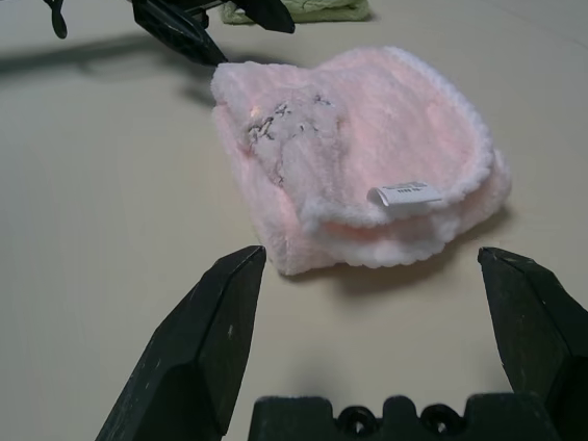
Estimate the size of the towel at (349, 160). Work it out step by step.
Real size: about 14.8 cm
Edge pixels: (234, 173), (493, 144)
Apparent size = sqrt((493 - 234)^2 + (173 - 144)^2) = 261 px
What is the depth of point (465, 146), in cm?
21.8
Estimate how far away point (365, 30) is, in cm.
45.3
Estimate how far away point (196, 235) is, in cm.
21.9
